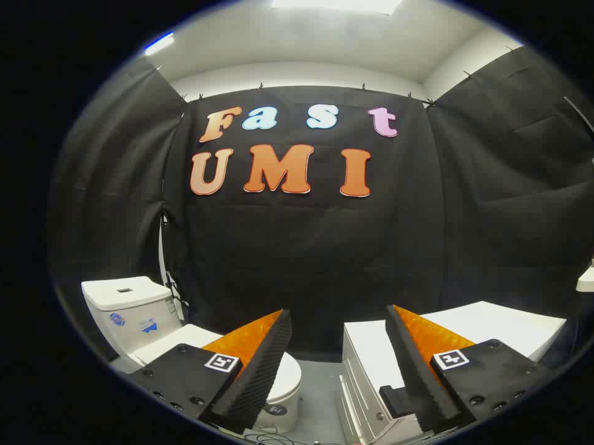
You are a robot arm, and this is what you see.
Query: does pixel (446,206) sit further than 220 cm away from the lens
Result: No
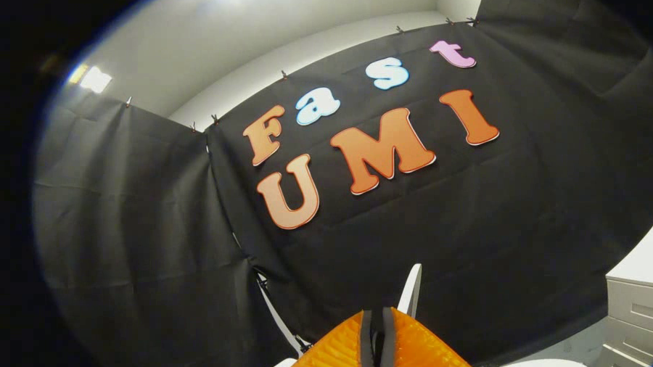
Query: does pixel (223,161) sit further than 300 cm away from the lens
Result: No
